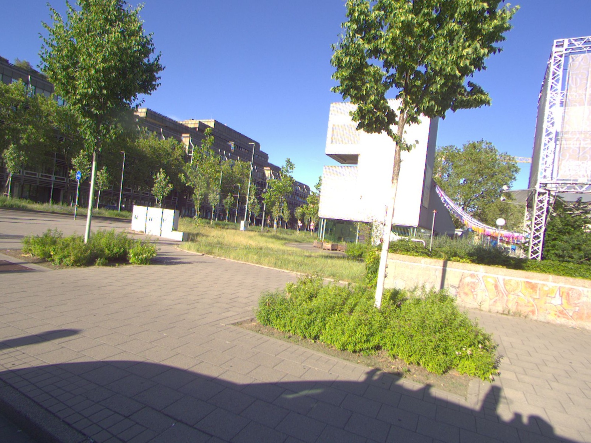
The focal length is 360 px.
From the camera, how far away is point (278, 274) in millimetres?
9546

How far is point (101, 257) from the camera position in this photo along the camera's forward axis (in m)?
8.12

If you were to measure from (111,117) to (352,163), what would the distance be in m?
32.3

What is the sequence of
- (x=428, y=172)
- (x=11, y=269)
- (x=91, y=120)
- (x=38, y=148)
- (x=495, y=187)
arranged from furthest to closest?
(x=495, y=187) > (x=38, y=148) > (x=428, y=172) > (x=91, y=120) > (x=11, y=269)

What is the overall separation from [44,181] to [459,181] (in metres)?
79.6

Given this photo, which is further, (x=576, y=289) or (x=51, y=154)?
(x=51, y=154)

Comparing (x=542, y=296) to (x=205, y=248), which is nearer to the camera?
(x=542, y=296)

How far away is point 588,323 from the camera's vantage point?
23.5 feet

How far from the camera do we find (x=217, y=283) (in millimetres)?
7368

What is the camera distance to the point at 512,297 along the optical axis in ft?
25.4

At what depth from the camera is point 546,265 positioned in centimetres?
1205

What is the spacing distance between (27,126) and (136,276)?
57350 mm

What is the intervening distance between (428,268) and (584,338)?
9.87 feet

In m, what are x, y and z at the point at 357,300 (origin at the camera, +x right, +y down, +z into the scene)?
(1.01, 1.25, 6.00)

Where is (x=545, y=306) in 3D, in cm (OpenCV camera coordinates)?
(506, 167, 750)

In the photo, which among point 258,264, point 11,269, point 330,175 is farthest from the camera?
point 330,175

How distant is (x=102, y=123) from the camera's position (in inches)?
344

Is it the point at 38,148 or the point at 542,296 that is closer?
the point at 542,296

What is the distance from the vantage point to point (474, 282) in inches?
318

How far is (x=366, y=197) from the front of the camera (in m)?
34.0

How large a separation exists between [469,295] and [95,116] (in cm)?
949

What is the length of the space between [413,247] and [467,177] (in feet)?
204

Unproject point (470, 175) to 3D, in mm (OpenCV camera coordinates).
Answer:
(31828, -7989, 67549)
